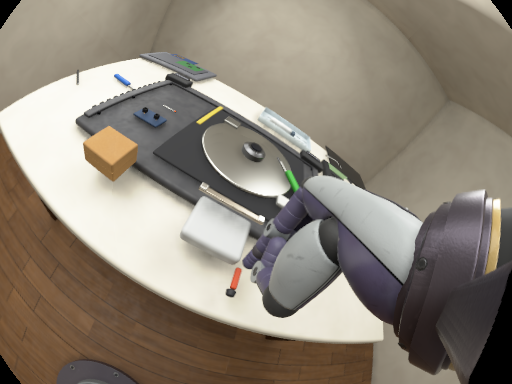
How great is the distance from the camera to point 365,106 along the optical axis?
2.082 meters

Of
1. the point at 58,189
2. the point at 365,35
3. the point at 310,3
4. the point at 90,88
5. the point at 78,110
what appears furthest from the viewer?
the point at 365,35

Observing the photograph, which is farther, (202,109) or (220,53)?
(220,53)

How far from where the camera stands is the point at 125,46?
1490mm

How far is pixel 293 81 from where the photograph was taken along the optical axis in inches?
83.94

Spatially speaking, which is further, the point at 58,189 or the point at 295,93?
the point at 295,93

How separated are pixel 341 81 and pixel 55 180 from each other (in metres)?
2.780

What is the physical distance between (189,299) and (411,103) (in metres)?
3.248

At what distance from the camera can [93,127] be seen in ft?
1.097

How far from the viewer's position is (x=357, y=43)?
1.552m

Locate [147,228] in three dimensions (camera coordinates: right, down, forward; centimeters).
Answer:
(-22.1, 7.4, 32.2)

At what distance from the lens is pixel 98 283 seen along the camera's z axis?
0.624m

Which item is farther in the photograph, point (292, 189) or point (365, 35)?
point (365, 35)

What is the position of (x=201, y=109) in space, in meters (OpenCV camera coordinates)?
(-0.217, -0.328, 0.655)

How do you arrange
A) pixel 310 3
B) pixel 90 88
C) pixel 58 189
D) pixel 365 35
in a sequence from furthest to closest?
pixel 365 35
pixel 310 3
pixel 90 88
pixel 58 189

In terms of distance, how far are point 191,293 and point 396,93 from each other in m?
3.064

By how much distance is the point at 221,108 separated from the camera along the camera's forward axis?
711 mm

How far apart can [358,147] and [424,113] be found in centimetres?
134.7

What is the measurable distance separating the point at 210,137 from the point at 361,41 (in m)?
2.541

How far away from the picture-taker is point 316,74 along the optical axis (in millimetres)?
1995

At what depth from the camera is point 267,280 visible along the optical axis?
11.0 cm

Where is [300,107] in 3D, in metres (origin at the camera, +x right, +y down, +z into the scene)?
(0.631, -1.198, 2.351)

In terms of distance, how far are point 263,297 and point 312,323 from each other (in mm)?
405
